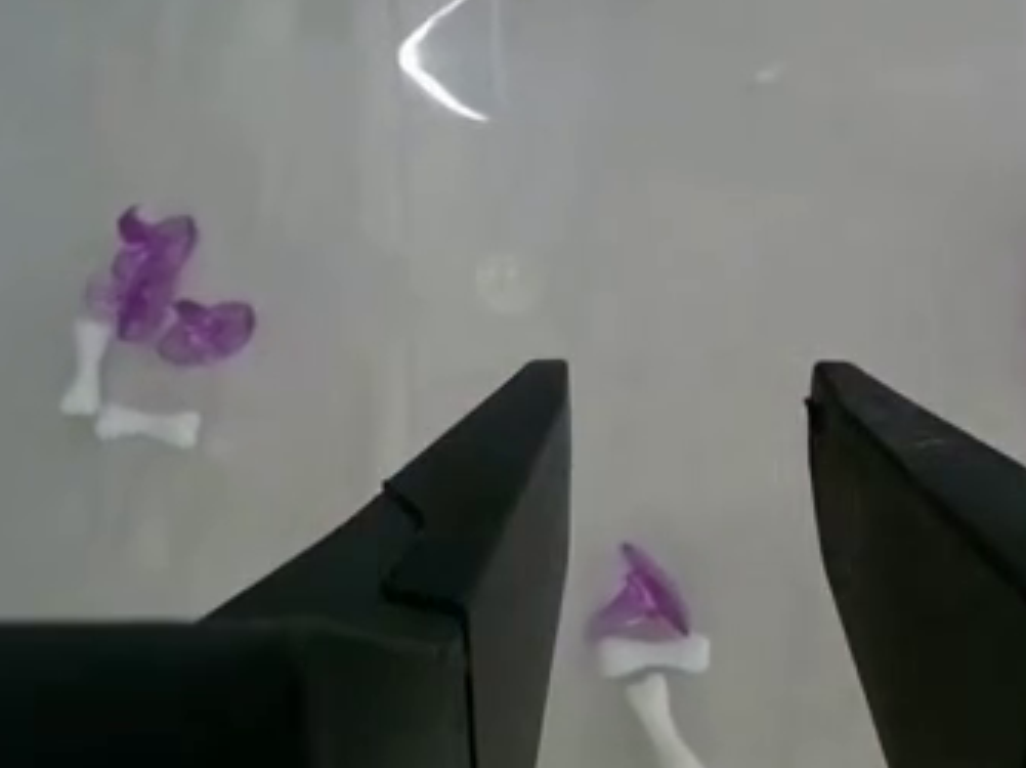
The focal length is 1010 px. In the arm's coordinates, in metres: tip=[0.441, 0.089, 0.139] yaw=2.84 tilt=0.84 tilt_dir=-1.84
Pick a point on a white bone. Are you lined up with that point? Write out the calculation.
White bone: at (646, 695)
Going straight down, the gripper lands at: (684, 602)
Error right in the image: about -0.008 m
Error up in the image: about -0.020 m
Image right, in the arm's axes = (cos(yaw), sin(yaw)) = (cos(2.84), sin(2.84)) = (-0.955, 0.297)
Image up, in the arm's axes = (-sin(yaw), cos(yaw)) = (-0.297, -0.955)
Move = error right * image right + error up * image up = -0.008 * (-0.955, 0.297) + (-0.020) * (-0.297, -0.955) = (0.014, 0.017) m
New position = tip + move = (0.441, 0.089) + (0.014, 0.017) = (0.455, 0.106) m
Length of the move = sqrt(0.014^2 + 0.017^2) = 0.022 m
Lined up (within 0.02 m)? 0.022 >= 0.02, so no
